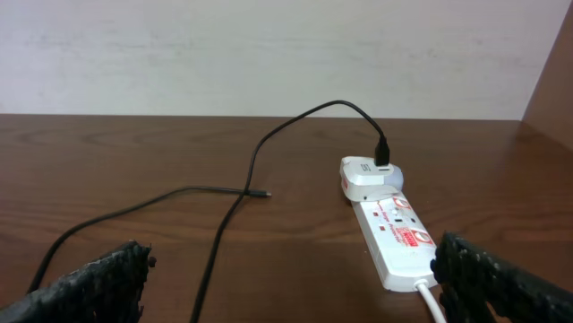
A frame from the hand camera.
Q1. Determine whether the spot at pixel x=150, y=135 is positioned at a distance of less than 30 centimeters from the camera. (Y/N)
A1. N

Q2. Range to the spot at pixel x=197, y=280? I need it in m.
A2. The spot at pixel x=197, y=280 sits about 0.280 meters away.

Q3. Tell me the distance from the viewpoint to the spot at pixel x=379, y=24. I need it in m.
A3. I'd estimate 0.538 meters.

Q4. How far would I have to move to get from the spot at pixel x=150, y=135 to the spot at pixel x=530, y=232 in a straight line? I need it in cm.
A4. Approximately 59.2 centimeters.

